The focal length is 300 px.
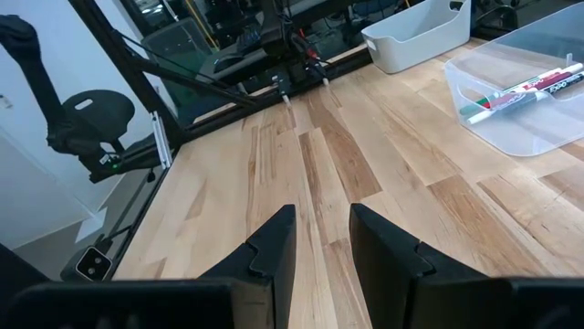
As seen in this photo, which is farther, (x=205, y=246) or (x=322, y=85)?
(x=322, y=85)

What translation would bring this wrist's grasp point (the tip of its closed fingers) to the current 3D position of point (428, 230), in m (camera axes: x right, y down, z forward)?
(0.116, 0.046, 0.179)

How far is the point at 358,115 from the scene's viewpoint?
0.534m

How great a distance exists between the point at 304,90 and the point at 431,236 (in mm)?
540

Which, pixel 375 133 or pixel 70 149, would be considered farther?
pixel 70 149

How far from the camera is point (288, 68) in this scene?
2.380 feet

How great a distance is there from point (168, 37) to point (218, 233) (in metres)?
2.647

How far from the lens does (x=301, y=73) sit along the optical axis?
0.737 meters

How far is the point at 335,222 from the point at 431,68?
0.399 meters

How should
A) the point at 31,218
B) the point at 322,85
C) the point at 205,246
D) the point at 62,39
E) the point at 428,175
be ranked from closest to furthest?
the point at 428,175, the point at 205,246, the point at 322,85, the point at 62,39, the point at 31,218

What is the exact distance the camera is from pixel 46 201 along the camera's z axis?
266.7 centimetres

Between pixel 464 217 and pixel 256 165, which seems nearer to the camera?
pixel 464 217

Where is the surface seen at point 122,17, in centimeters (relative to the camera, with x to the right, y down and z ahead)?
(-173.5, -144.4, 287.9)

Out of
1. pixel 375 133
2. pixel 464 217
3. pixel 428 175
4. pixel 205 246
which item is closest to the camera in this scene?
pixel 464 217

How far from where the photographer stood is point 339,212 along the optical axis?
0.356 m

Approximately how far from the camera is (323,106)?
630mm

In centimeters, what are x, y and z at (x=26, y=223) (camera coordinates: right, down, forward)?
(-254.4, 54.7, 272.5)

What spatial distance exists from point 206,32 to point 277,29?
7.523 ft

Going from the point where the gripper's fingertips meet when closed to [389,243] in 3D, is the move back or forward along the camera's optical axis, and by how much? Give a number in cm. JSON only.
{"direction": "back", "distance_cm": 3.7}

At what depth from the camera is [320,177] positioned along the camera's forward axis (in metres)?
0.428

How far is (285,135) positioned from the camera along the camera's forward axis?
1.926ft

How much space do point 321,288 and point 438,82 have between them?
415 millimetres

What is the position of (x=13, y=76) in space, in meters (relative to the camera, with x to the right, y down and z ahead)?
(-2.216, -0.684, 2.271)

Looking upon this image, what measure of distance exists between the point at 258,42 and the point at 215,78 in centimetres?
23.0

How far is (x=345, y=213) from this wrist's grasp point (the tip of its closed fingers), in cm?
24.9

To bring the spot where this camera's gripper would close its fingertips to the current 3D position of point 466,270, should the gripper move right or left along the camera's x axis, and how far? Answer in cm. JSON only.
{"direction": "right", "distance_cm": 2.4}

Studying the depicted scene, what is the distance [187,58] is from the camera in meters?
2.660
